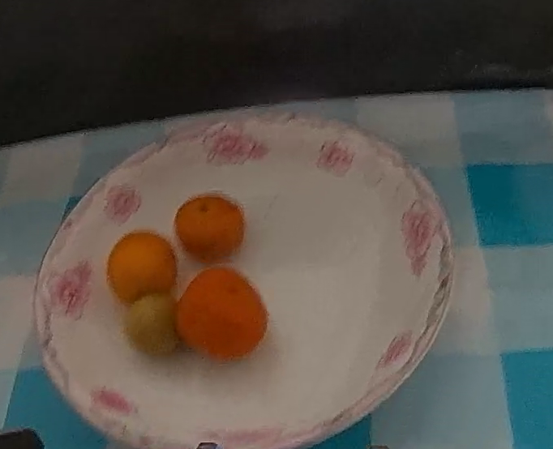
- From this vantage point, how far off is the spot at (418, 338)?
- Roughly 8.5 in.
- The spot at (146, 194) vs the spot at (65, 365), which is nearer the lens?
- The spot at (65, 365) is in front.
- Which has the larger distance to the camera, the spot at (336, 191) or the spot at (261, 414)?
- The spot at (336, 191), by depth.
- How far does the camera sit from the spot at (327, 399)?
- 8.8 in from the camera.
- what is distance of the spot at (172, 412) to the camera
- Around 9.1 in.
